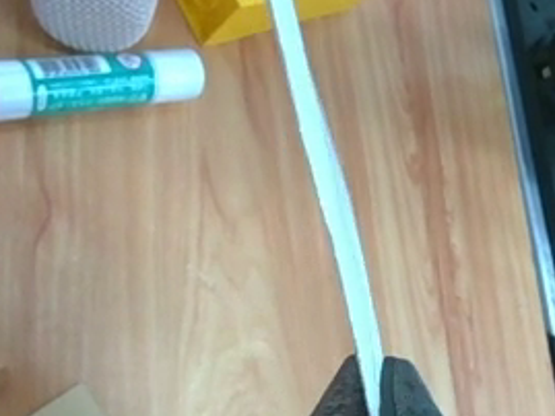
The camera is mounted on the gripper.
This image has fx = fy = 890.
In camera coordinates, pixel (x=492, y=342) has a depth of 41 cm.
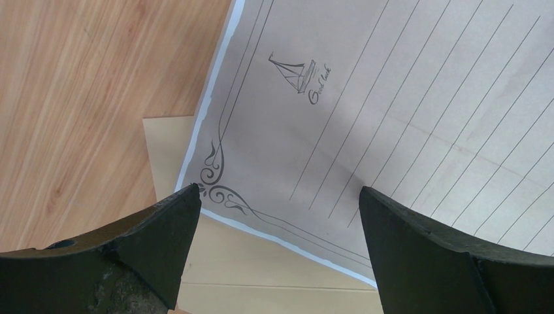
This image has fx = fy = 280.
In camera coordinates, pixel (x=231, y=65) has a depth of 14 cm.
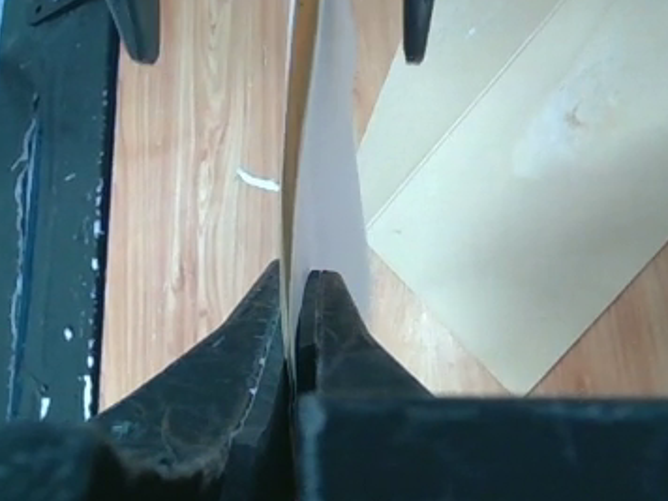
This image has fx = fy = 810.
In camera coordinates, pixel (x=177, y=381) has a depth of 9 cm.
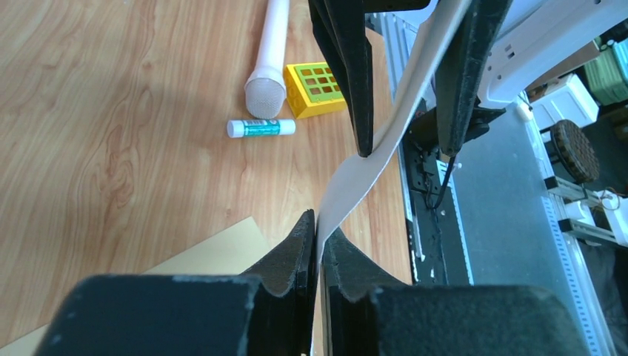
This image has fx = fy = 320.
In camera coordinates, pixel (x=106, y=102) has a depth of 31 cm.
